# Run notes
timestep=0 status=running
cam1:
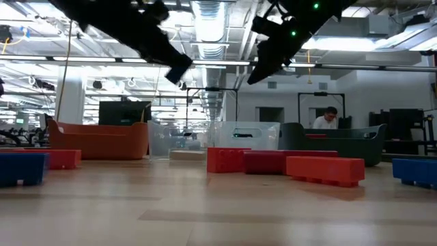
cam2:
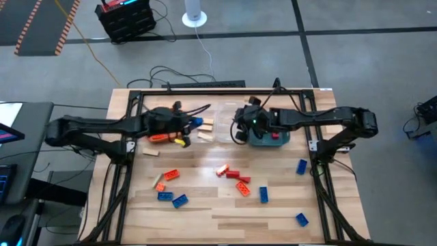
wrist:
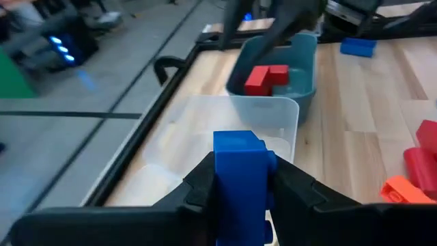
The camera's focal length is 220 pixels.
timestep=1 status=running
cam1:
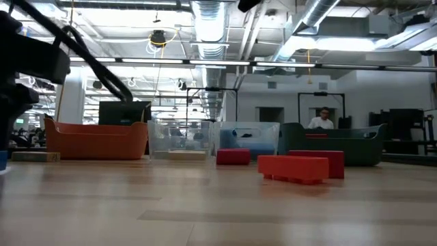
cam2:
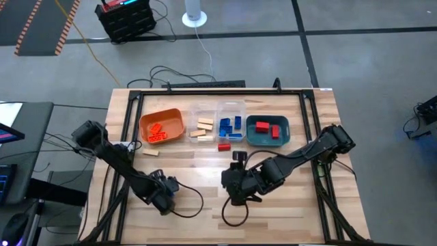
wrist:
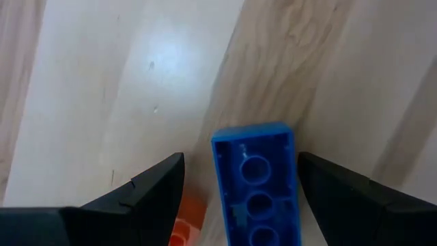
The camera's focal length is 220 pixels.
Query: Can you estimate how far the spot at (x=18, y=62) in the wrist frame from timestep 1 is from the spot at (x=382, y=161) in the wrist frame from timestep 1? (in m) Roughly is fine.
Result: My estimate is 0.2 metres.
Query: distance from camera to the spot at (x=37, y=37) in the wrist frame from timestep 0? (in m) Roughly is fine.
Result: I'd estimate 2.9 metres.
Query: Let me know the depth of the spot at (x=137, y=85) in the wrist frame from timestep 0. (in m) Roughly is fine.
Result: The camera is 2.4 metres from the spot at (x=137, y=85) in the wrist frame from timestep 0.
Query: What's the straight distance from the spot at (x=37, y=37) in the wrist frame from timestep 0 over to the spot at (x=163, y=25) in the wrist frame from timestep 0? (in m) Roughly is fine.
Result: I get 1.7 metres.
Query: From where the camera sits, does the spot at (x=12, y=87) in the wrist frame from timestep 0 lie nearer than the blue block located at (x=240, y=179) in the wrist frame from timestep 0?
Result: no
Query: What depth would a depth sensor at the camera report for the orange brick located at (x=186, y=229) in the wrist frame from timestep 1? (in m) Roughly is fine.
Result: Around 0.1 metres.
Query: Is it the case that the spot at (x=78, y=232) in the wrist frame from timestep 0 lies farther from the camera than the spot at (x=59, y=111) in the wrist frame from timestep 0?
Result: no
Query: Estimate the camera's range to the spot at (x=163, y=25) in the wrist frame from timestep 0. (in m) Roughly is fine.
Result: That's 3.6 metres.
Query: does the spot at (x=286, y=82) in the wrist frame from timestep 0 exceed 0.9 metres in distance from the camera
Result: no
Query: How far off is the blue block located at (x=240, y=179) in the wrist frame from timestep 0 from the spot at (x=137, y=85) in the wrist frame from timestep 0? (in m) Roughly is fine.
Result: Estimated: 2.6 metres.
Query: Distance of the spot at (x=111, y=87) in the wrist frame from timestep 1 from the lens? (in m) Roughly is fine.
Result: Close to 0.1 metres.
